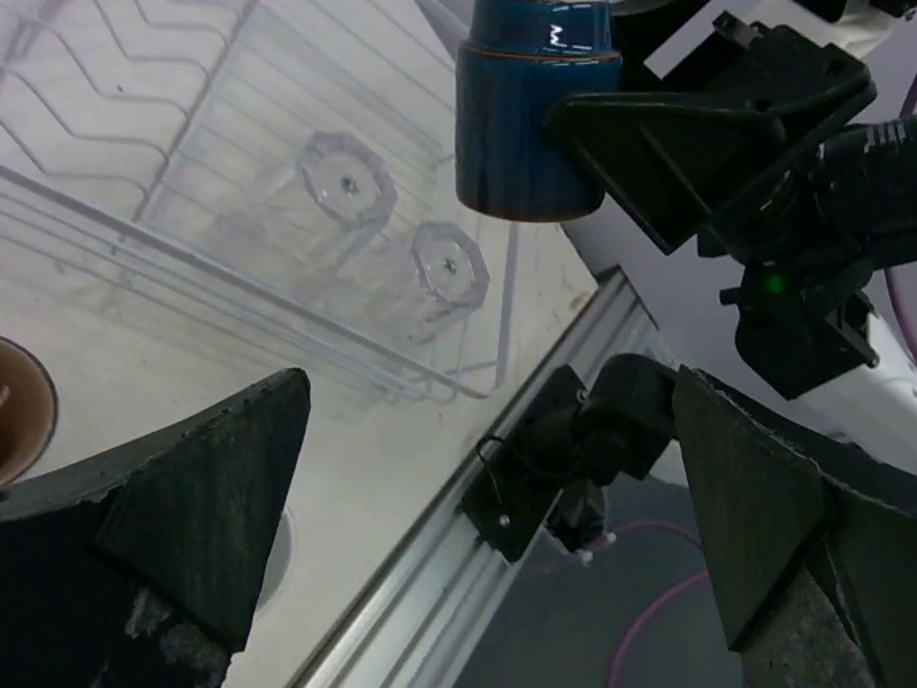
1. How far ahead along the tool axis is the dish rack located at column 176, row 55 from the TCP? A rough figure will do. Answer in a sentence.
The fingertips would come level with the dish rack located at column 176, row 55 after a forward move of 35 cm.
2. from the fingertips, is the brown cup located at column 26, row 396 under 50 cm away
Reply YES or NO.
YES
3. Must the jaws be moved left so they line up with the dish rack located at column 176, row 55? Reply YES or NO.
YES
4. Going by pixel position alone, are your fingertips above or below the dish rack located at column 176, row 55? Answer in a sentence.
In the shot, the fingertips are below the dish rack located at column 176, row 55.
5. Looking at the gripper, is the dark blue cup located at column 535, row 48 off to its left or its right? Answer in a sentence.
Relative to the gripper, the dark blue cup located at column 535, row 48 is on the right.
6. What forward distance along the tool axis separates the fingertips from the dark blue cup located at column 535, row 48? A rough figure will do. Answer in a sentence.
To be level with the dark blue cup located at column 535, row 48, the gripper must still advance 13 cm.
